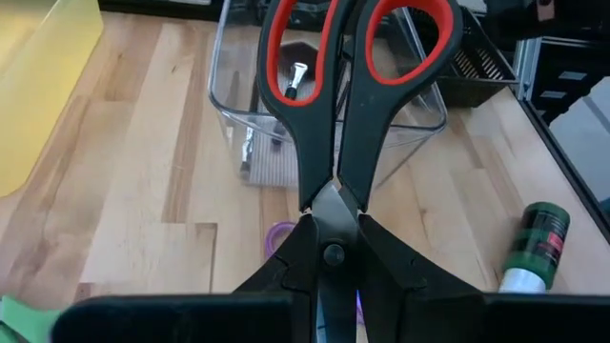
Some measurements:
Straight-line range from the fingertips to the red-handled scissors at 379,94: 49 mm.
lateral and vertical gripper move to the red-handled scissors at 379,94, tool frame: 15 mm to the right and 45 mm up.
